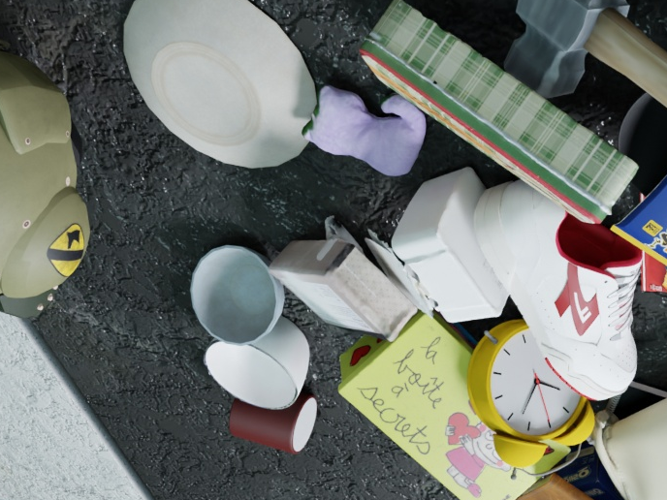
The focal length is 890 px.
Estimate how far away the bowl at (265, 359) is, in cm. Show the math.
Opposite edges: (204, 360), (310, 360)
Actual span ≈ 12.0 cm
Apparent span = 310 − 204 = 106 px
Depth = focal length × actual span / apparent span = 890 × 12.0 / 106 = 100.8 cm
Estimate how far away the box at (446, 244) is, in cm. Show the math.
Opposite edges: (431, 179), (462, 322)
Actual span ≈ 13.0 cm
Apparent span = √((462 − 431)² + (322 − 179)²) = 146 px
Depth = focal length × actual span / apparent span = 890 × 13.0 / 146 = 79.2 cm
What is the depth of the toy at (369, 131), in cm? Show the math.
Opposite edges: (317, 105), (422, 146)
Actual span ≈ 9.4 cm
Apparent span = √((422 − 317)² + (146 − 105)²) = 113 px
Depth = focal length × actual span / apparent span = 890 × 9.4 / 113 = 74.0 cm
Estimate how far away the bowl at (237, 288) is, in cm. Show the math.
Opposite edges: (237, 245), (238, 344)
Actual span ≈ 10.4 cm
Apparent span = √((238 − 237)² + (344 − 245)²) = 99 px
Depth = focal length × actual span / apparent span = 890 × 10.4 / 99 = 93.5 cm
